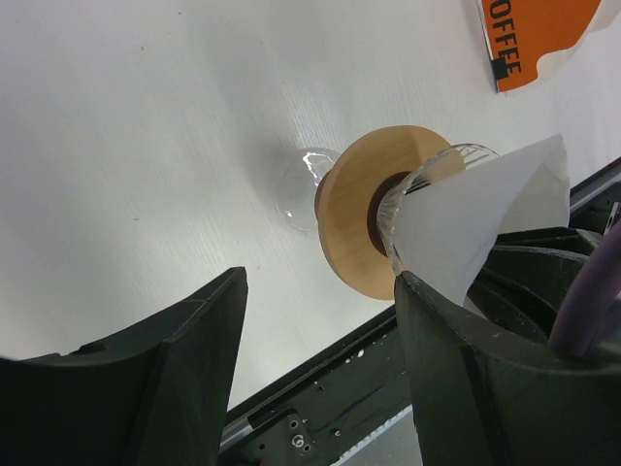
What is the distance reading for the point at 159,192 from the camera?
322 mm

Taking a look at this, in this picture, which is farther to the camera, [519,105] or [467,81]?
[519,105]

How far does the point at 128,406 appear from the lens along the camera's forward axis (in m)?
0.062

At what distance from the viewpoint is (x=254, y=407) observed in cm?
40.9

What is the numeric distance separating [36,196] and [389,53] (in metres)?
0.343

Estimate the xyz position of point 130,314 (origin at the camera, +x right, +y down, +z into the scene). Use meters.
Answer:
(-0.163, 0.071, 0.332)

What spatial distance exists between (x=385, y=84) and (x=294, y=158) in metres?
0.126

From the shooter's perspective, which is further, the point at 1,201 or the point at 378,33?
the point at 378,33

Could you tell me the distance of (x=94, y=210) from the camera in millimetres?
304

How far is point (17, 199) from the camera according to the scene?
0.281 m

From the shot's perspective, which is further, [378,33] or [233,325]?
[378,33]

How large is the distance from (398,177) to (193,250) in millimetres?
198

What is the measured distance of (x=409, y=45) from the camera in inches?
15.53

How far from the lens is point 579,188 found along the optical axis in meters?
0.566

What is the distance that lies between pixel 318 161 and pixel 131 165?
169 millimetres

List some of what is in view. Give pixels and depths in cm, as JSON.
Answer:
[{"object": "orange coffee packet", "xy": [534, 29], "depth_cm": 38.6}, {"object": "white table", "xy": [146, 147], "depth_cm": 31.0}]

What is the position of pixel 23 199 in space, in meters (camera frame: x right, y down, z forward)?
(-0.220, -0.026, 0.282)

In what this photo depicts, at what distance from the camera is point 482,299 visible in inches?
6.34
